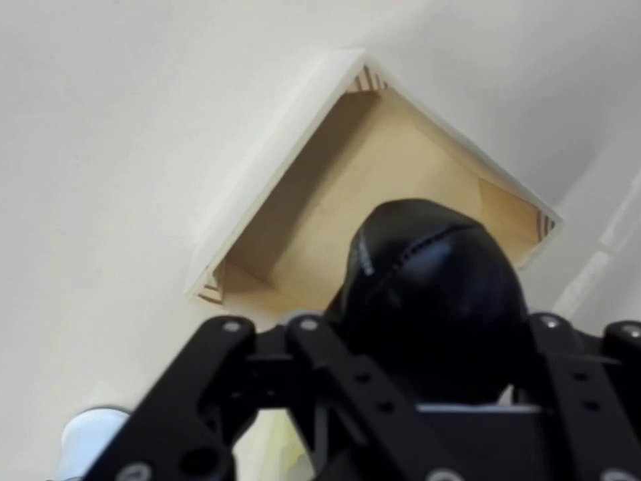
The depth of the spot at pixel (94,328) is 0.285 m.
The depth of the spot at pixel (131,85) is 0.244 m.
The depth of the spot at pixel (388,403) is 0.089 m.
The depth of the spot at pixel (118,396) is 0.303 m.
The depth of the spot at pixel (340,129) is 0.268 m.
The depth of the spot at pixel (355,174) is 0.279 m.
